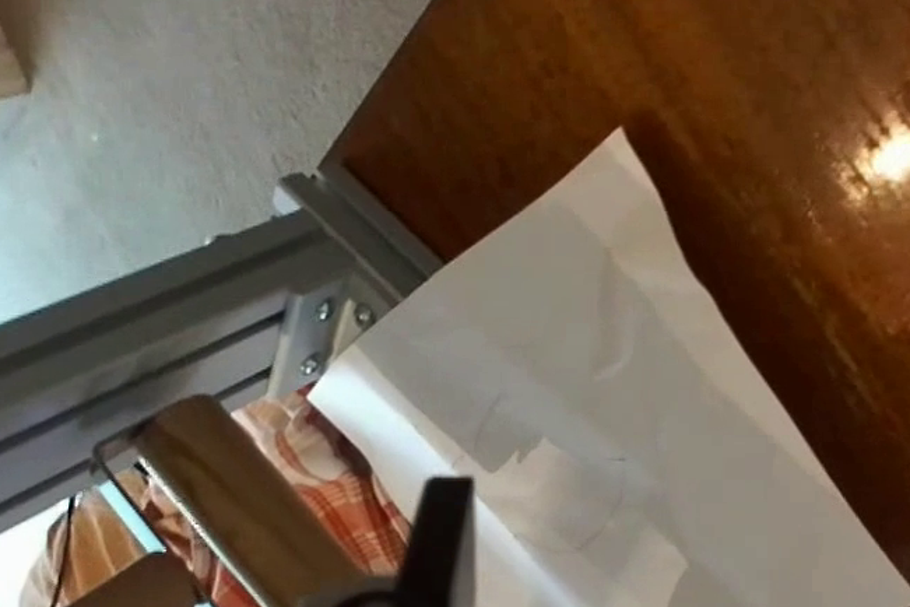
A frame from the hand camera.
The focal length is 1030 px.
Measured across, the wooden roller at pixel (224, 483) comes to 3.9 centimeters.
